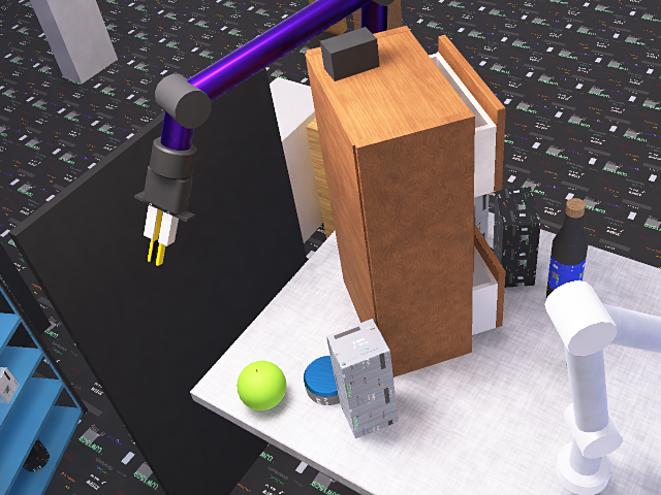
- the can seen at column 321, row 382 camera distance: 1.27 meters
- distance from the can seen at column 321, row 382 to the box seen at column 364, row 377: 0.17 meters
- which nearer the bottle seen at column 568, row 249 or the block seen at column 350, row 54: the block
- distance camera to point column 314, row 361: 1.30 meters
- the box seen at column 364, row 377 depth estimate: 1.12 meters
